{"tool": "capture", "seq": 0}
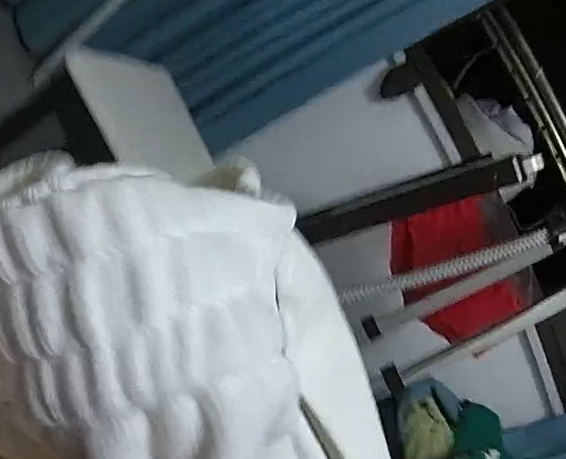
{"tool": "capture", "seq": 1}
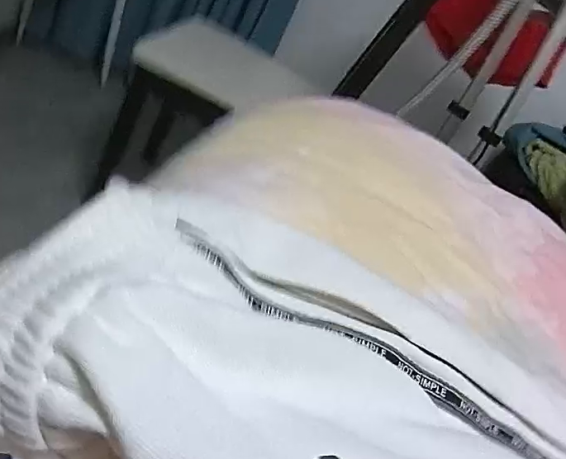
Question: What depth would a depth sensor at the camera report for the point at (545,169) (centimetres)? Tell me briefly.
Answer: The depth is 166 cm.

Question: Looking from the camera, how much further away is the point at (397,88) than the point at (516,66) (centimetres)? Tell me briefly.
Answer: Something like 36 cm.

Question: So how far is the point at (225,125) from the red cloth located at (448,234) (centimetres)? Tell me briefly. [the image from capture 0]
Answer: roughly 76 cm

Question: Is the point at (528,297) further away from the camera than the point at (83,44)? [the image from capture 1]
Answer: nope

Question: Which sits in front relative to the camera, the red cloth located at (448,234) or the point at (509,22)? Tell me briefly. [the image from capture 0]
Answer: It looks like the red cloth located at (448,234) is nearer.

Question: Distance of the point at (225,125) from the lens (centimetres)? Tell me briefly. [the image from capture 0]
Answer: Roughly 176 cm.

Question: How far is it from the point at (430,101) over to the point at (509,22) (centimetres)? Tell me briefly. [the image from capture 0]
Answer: Roughly 44 cm.

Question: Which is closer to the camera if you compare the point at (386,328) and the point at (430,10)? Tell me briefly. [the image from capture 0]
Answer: The point at (386,328) is closer to the camera.

